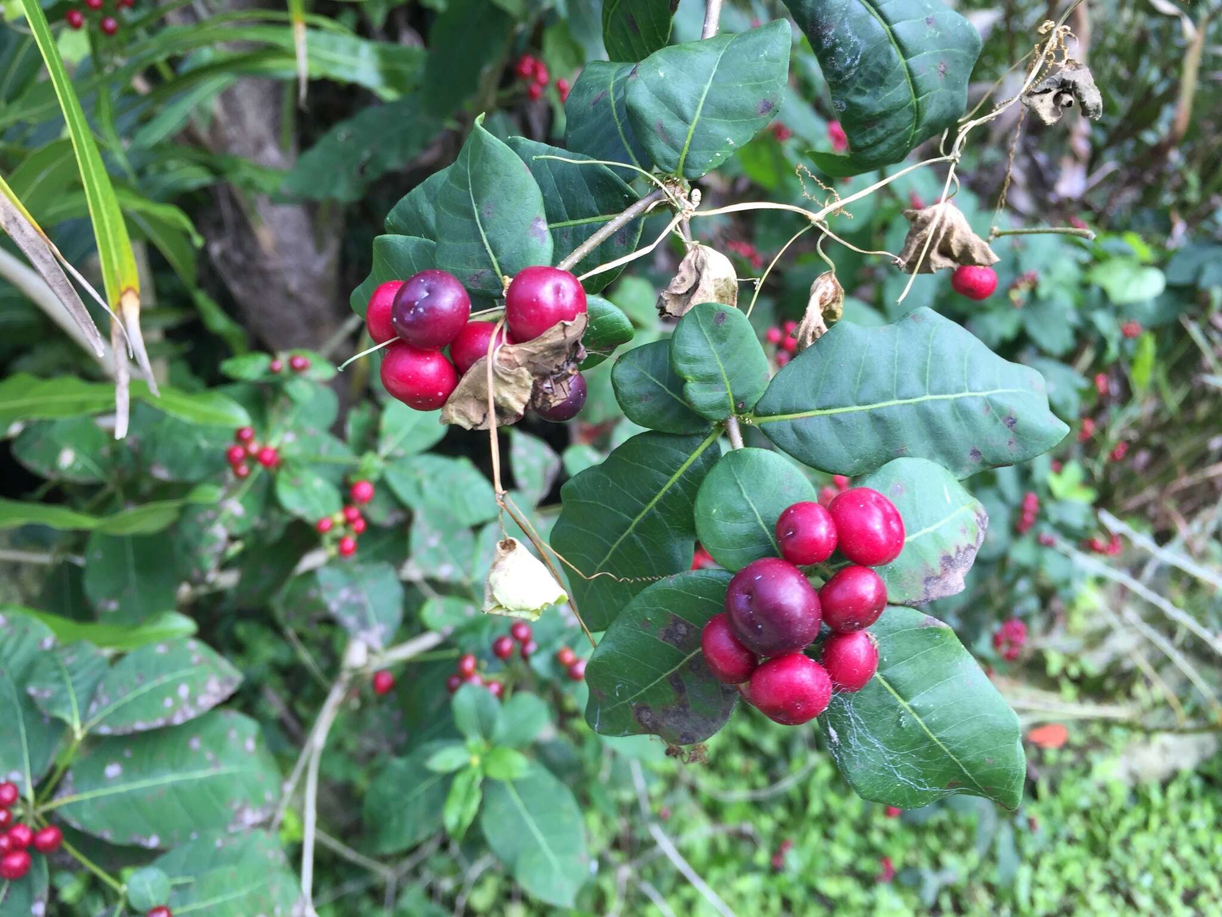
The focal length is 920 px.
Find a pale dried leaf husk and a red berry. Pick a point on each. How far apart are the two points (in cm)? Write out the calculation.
Pale dried leaf husk: pixel (515, 375), depth ≈ 20.3 cm
Red berry: pixel (772, 606), depth ≈ 19.2 cm
Offset in the image plane ≈ 7.4 cm
Depth offset = 20.3 - 19.2 = 1.1 cm
Distance = sqrt(offset in the image plane^2 + depth offset^2) = sqrt(7.4^2 + 1.1^2) = 7.5 cm
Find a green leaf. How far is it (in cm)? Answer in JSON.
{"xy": [907, 401], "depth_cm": 22.8}
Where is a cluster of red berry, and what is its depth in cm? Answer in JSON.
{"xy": [801, 609], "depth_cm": 19.3}
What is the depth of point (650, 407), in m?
0.25
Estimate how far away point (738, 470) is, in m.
0.22
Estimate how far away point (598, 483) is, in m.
0.25
